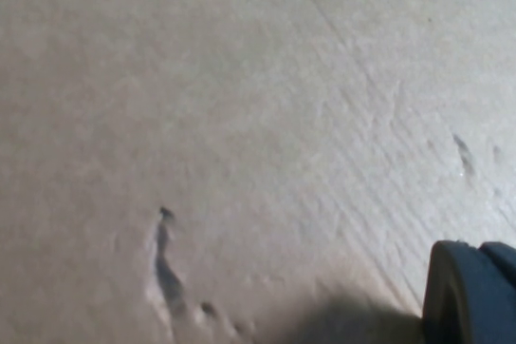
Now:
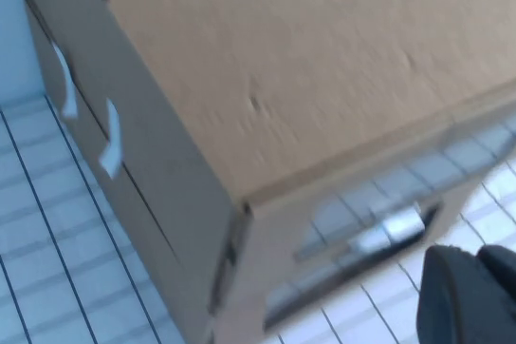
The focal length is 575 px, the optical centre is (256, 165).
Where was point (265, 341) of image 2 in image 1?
out of view
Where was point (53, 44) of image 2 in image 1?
out of view
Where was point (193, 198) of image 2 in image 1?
out of view
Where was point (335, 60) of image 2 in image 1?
[287, 131]
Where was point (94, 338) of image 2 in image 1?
out of view
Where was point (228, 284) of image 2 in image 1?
out of view
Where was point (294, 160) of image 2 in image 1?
out of view
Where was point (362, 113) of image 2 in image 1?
[352, 272]
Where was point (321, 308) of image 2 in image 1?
out of view
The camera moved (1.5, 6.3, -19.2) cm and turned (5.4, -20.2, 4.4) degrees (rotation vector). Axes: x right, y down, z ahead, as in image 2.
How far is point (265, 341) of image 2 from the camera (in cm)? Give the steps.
In image 1: out of view, so can't triangulate
Estimated depth ≈ 51.3 cm
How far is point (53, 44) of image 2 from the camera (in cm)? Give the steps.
In image 1: out of view, so can't triangulate
Estimated depth ≈ 49.1 cm
